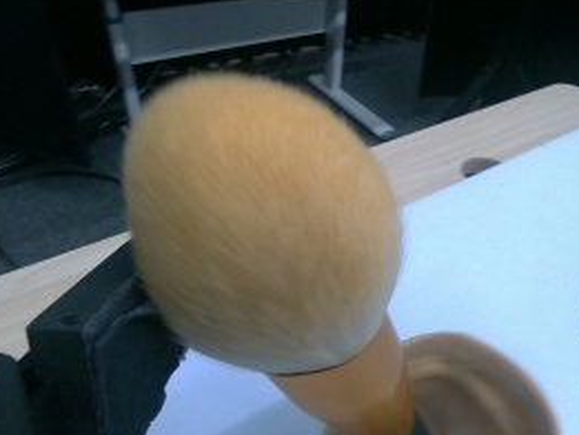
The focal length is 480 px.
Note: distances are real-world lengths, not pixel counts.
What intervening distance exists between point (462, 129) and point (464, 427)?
34.9cm

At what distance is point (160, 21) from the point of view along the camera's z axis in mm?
1535

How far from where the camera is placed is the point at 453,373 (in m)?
0.18

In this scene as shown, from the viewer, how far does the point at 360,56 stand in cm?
218.4

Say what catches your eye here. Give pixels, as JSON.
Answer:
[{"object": "brush", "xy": [265, 229]}]

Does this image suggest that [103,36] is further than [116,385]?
Yes

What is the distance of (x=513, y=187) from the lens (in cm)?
36.5

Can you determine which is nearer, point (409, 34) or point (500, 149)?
point (500, 149)

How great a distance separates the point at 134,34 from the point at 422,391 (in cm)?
156.2

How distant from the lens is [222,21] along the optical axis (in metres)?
1.62

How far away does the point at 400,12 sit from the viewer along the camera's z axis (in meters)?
2.25

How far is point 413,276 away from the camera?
0.30 meters

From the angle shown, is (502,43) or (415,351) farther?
(502,43)

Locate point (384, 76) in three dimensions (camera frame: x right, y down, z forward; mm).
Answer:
(414, -609, 2049)

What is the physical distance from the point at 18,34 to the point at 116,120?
1.970 feet

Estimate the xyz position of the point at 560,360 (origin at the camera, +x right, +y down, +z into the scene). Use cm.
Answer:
(15.0, 8.0, 24.9)

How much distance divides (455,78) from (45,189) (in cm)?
130.4

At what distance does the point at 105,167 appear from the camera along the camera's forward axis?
5.168 feet
